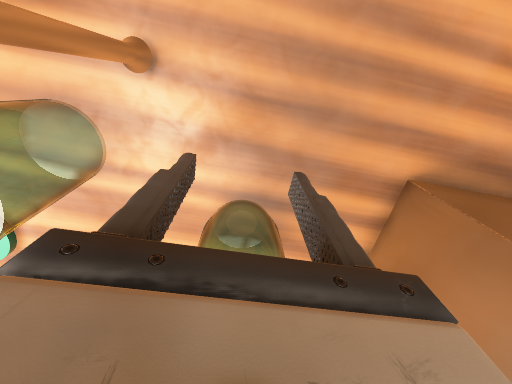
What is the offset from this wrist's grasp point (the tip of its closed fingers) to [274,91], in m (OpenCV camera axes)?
(0.030, -0.089, 0.030)

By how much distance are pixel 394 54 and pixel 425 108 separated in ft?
0.228

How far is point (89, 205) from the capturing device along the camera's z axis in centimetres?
28.6

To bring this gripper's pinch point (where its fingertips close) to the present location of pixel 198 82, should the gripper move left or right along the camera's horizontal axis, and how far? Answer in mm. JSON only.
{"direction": "left", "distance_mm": 47}

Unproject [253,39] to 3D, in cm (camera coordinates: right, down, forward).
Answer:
(-0.2, -14.4, 21.8)

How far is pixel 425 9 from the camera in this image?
0.212m

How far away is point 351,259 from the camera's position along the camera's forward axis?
105mm

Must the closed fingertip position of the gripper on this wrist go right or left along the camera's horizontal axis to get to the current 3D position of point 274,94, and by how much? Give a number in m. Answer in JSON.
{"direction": "right", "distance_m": 0.030}

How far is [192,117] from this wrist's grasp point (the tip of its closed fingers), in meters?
0.094

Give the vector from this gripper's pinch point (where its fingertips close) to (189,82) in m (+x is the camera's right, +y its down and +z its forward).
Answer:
(-0.056, -0.095, 0.024)

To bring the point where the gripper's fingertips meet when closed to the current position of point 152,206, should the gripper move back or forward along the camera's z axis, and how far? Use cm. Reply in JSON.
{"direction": "back", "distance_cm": 9.4}

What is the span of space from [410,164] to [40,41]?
0.336 metres

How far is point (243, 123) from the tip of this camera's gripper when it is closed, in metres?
0.073

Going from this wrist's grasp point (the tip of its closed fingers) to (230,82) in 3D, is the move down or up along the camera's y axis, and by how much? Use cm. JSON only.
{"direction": "up", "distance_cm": 9.5}

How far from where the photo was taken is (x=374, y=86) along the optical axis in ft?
0.784

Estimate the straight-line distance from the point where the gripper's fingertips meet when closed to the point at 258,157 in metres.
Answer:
0.066

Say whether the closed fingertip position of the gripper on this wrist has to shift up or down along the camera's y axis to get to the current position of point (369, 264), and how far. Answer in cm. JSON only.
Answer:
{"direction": "down", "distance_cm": 4.8}

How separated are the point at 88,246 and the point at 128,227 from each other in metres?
0.027

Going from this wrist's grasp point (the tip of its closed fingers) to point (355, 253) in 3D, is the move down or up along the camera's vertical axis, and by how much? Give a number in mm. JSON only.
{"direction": "down", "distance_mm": 44}

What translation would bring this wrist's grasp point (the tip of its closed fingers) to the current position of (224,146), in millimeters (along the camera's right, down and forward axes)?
(-25, -36, 53)
